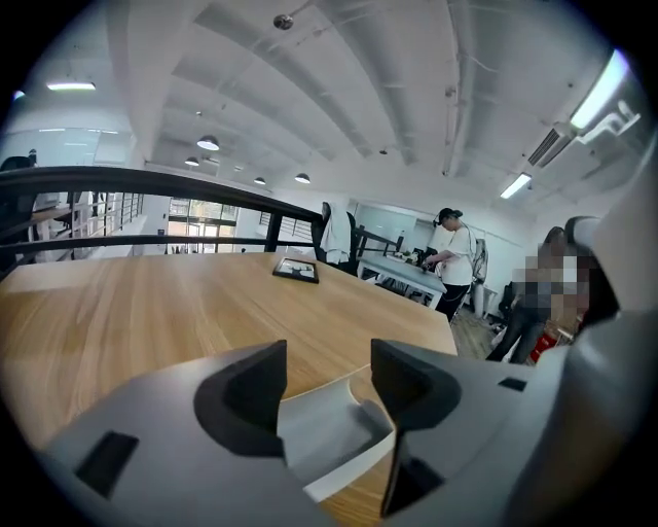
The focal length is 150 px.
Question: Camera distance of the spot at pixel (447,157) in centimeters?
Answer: 259

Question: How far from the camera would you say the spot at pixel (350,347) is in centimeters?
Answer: 25

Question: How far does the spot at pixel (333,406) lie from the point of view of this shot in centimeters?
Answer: 14

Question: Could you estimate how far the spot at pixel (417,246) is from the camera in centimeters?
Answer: 507

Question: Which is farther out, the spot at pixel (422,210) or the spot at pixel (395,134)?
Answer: spot at pixel (422,210)

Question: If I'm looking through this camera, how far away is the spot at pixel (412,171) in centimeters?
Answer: 384

